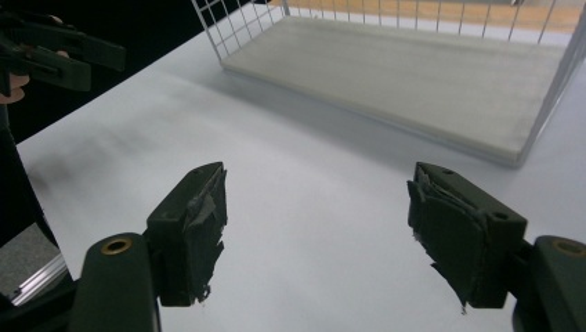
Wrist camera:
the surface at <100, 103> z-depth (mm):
484
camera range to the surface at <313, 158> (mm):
292
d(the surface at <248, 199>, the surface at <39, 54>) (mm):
198
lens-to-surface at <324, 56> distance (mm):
386
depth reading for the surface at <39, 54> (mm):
228
